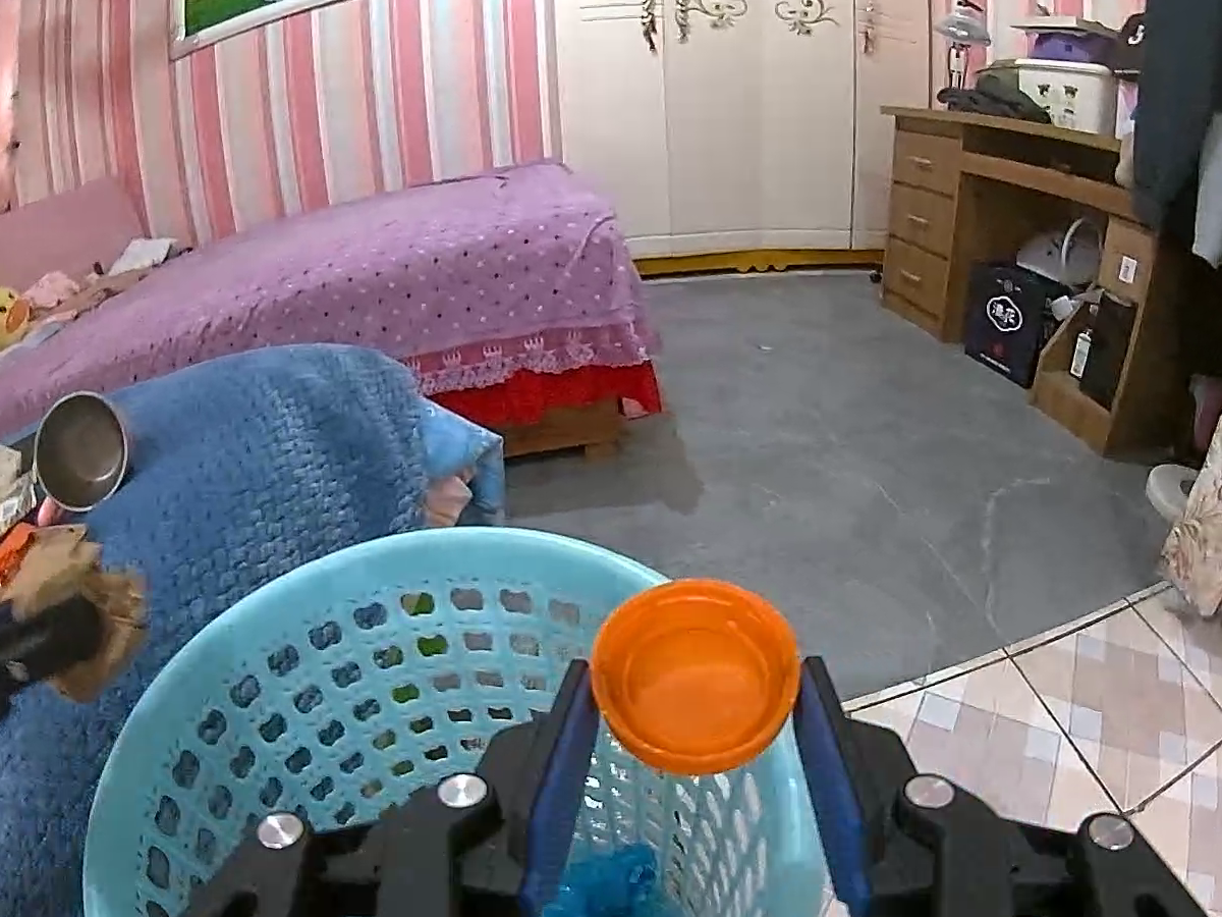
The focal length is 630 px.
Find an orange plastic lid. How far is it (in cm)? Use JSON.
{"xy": [695, 686], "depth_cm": 11.8}
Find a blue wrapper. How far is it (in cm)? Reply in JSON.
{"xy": [604, 902], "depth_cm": 28.6}
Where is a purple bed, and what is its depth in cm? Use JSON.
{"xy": [366, 270], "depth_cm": 90.4}
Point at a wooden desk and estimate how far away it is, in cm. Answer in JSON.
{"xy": [997, 198], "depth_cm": 156.6}
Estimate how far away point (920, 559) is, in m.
1.006
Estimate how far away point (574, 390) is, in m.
1.110
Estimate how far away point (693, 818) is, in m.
0.251
